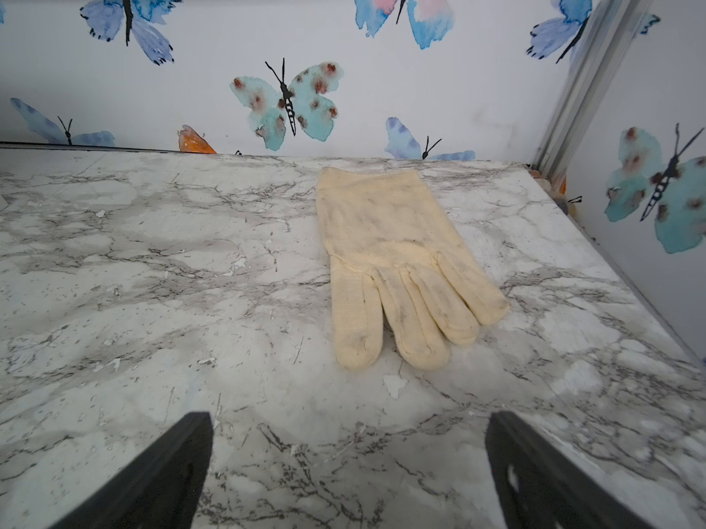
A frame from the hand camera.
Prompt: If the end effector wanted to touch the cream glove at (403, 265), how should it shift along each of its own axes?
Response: right by 5.1 centimetres, then down by 2.8 centimetres, then forward by 16.5 centimetres

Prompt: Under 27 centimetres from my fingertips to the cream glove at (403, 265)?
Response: yes

